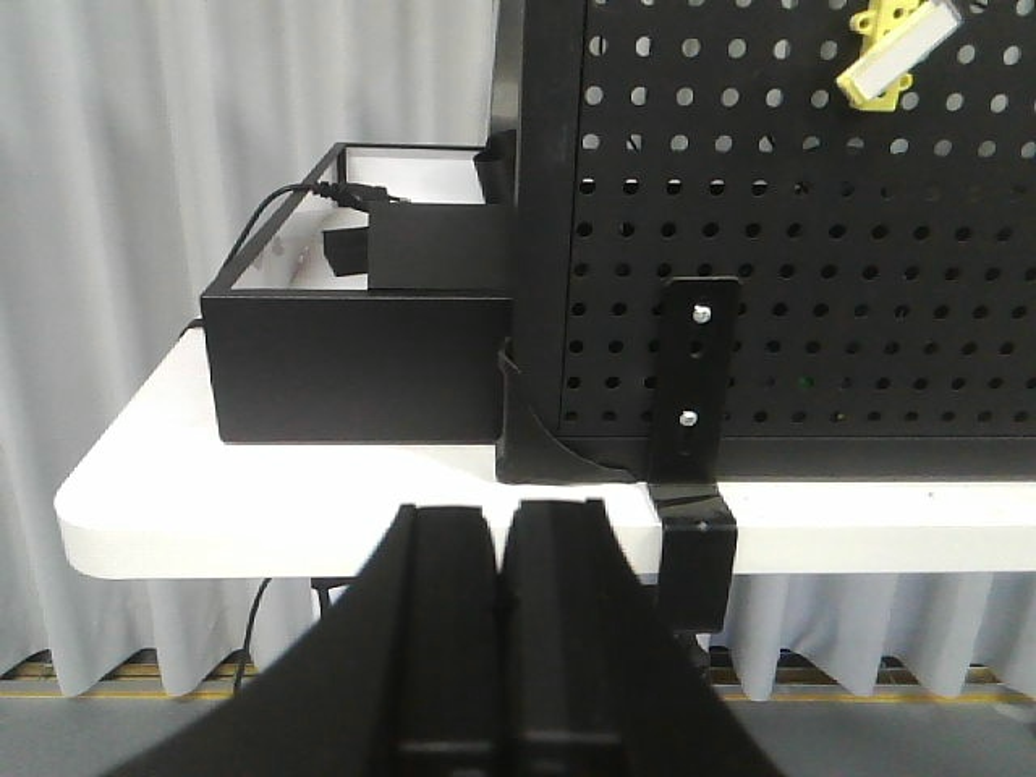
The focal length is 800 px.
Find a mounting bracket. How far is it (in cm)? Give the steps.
Position in the image: (698, 389)
Endpoints: (691, 632), (693, 279)
Size in the image = √((693 − 691)² + (632 − 279)²) = 353 px
Physical size ≈ 14.8 cm
Depth = focal length × physical size ÷ size in the image = 800 × 14.8 ÷ 353 = 33.5 cm
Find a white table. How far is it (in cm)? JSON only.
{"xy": [243, 486], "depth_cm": 34.3}
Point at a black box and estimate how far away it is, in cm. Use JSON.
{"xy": [365, 347], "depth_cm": 35.2}
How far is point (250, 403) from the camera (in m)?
0.361
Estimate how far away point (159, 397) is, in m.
0.413
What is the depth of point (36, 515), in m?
1.175
